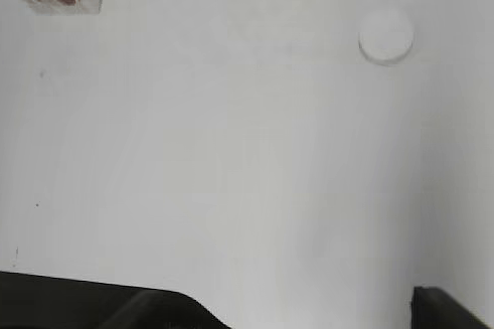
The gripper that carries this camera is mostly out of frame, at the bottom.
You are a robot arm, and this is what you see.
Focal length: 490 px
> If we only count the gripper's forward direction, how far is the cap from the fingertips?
Approximately 11.5 in.
